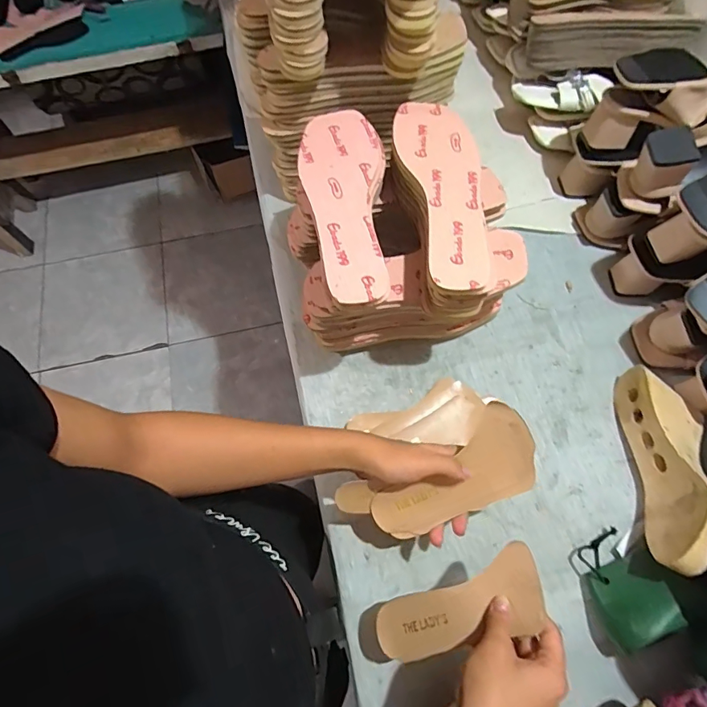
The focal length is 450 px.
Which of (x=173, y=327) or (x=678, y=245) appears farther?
(x=173, y=327)

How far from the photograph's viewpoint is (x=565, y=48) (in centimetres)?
66.7

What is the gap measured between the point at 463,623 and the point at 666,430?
0.311 metres

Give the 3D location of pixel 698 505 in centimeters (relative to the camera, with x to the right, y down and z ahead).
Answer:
(33.6, 14.8, 43.6)

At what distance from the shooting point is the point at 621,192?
1.874 ft

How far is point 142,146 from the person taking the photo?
5.060 ft

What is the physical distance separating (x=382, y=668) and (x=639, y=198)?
624 millimetres

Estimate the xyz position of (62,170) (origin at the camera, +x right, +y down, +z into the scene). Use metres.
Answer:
(-0.980, -0.615, 1.508)

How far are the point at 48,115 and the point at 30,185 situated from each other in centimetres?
33.7

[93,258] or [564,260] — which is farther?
[93,258]

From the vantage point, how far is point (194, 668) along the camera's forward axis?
17.5 centimetres

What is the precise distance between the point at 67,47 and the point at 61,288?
31.05 inches

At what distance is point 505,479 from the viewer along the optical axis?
0.421 meters

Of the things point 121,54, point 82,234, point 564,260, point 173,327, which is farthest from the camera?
point 82,234

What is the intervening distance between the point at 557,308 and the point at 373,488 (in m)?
0.369

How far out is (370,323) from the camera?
20.50 inches

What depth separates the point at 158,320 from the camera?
1.463 metres

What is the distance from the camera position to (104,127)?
1539mm

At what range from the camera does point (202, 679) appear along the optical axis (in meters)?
0.177

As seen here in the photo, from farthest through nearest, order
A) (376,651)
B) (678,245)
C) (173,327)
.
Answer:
(173,327) > (678,245) > (376,651)

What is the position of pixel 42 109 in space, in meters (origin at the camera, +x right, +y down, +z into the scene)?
(-1.193, -0.936, 1.721)

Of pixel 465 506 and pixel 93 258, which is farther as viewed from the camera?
pixel 93 258

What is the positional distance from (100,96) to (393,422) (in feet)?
6.065
